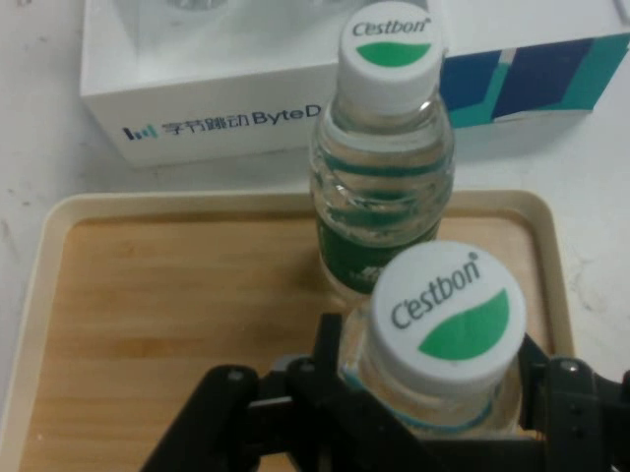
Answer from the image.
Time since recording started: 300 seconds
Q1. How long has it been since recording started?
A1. It has been 300 seconds since recording started.

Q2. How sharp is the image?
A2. Slightly soft and grainy.

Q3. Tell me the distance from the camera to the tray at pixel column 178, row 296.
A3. The range from the camera to the tray at pixel column 178, row 296 is 34.5 cm.

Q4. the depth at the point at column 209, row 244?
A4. Looking through the camera, the point at column 209, row 244 is about 35.6 cm away.

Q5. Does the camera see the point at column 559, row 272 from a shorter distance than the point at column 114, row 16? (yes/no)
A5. yes

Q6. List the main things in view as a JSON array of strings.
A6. ["bottle", "bottle", "tray", "white box", "black gripper"]

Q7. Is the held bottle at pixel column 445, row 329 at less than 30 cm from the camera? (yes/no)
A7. yes

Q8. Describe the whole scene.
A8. Two clear bottles with white caps are at a wood-coloured tray with a pale rim, and black gripper jaws surround the nearer one. Behind the tray is a white box with printed lettering and blue and teal shapes, all on a pale surface.

